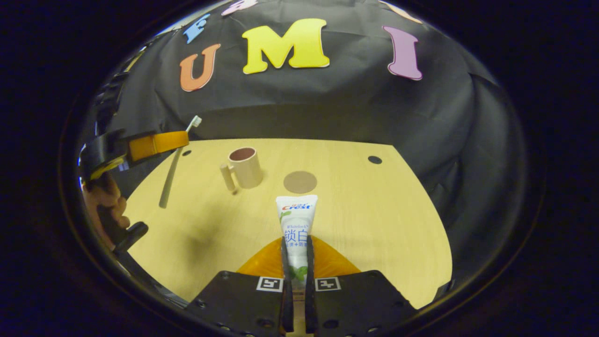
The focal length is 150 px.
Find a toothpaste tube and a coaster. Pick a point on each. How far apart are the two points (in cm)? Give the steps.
Toothpaste tube: pixel (296, 207), depth ≈ 16.4 cm
Coaster: pixel (300, 179), depth ≈ 41.3 cm
Offset across the image ≈ 2.4 cm
Depth offset = 41.3 - 16.4 = 24.9 cm
Total distance = sqrt(offset across the image^2 + depth offset^2) = sqrt(2.4^2 + 24.9^2) = 25.0 cm
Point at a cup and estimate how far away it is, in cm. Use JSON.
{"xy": [244, 166], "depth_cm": 34.2}
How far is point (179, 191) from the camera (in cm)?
37.2
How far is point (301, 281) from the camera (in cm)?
7.9
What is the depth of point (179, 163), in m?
0.507
